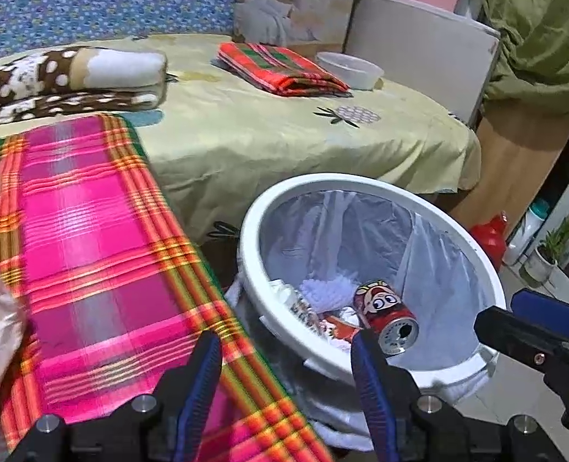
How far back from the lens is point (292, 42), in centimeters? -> around 105.6 cm
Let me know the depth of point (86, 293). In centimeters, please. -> around 18.7 cm
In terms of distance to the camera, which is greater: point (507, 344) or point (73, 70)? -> point (73, 70)
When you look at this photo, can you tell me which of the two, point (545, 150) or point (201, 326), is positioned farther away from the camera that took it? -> point (545, 150)
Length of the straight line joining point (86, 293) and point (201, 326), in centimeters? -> around 7.9 cm
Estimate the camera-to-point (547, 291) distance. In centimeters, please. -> around 88.0 cm
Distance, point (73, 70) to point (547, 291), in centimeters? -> around 143.0 cm
